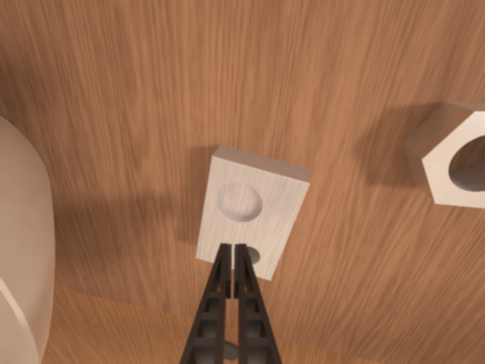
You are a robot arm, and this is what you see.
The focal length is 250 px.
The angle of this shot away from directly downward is 29°.
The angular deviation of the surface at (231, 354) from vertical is 90°.
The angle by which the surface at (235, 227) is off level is 0°.
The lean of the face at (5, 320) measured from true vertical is 40°.
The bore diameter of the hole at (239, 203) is 24 mm.
